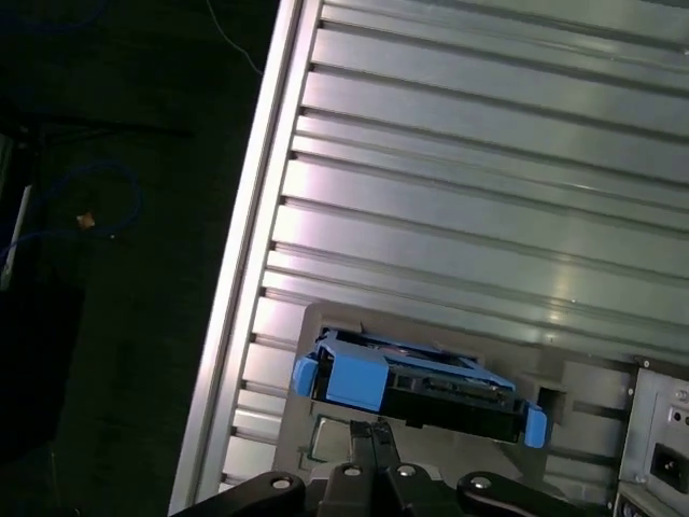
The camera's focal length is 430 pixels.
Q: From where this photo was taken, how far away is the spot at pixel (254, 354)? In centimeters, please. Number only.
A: 35.8
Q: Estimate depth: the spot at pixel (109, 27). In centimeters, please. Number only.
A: 121.7
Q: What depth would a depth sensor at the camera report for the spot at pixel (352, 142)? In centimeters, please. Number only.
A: 36.6
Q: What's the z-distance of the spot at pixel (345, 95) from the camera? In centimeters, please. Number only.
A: 36.6
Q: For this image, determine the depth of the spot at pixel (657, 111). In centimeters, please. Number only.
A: 35.9
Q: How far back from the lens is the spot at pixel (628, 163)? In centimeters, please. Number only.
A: 35.9
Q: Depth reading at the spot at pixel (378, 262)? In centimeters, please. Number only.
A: 36.0
